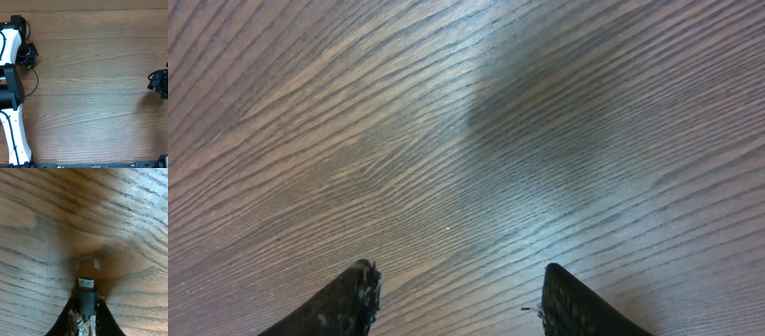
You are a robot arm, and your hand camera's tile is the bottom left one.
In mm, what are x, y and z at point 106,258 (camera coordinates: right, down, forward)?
(12, 4, 82)

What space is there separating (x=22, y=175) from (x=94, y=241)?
0.147ft

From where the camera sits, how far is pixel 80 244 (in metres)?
0.080

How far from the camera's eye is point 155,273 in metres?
0.085

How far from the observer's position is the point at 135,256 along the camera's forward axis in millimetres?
81

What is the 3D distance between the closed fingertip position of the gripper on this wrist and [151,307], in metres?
0.042

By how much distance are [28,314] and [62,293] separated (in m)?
0.031

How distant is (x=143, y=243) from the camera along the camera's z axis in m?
0.078

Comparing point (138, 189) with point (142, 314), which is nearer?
point (138, 189)

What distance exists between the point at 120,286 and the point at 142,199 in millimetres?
50

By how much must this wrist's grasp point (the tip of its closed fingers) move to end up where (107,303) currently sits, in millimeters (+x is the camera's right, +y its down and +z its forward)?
(13, -1, 1)

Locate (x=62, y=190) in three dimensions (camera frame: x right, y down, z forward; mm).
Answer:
(-9, -28, 68)

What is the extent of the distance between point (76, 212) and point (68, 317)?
0.158ft

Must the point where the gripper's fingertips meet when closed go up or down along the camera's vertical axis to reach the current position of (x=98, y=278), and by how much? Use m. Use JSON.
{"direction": "up", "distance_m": 0.019}

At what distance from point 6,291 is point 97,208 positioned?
7.6 cm

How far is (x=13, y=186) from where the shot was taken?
0.228ft

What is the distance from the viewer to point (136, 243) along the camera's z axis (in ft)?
0.255

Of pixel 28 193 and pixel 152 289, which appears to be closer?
pixel 28 193

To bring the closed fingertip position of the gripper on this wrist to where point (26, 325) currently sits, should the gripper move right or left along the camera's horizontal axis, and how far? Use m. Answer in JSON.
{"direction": "left", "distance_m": 0.043}

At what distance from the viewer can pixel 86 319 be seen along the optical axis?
0.302 ft

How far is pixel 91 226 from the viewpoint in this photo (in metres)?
0.075

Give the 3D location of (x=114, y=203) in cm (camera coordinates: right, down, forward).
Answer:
(1.5, -2.2, 7.0)

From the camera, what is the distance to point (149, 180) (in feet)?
0.213

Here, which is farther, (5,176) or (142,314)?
(142,314)
